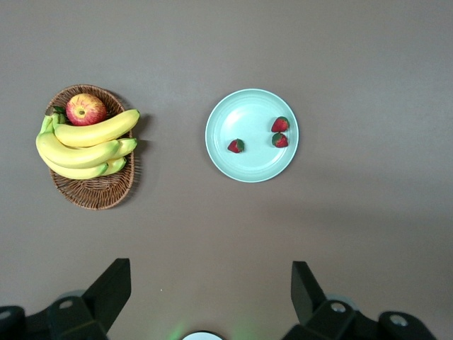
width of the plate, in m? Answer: approx. 0.200 metres
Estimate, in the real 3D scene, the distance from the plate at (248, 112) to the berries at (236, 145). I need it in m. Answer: approx. 0.078 metres
